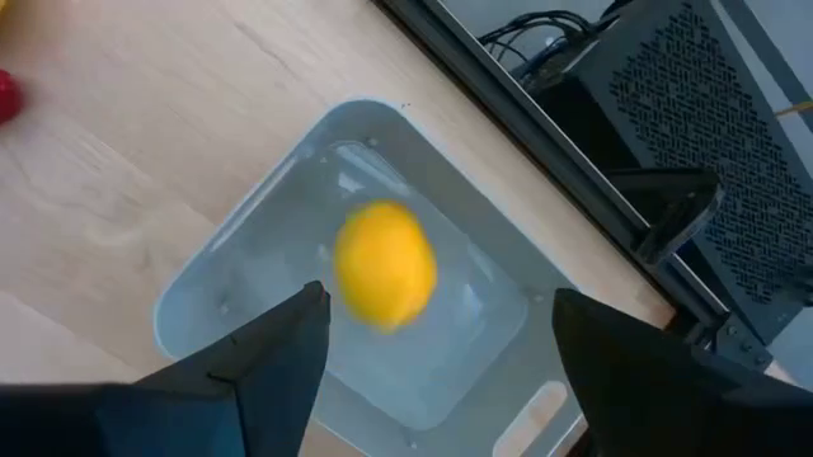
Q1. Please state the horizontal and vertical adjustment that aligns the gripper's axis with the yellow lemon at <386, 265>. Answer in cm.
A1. left 2.2cm and down 3.4cm

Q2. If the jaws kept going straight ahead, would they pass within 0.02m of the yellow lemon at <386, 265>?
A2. no

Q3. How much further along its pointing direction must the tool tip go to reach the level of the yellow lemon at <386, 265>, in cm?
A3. 9.2cm

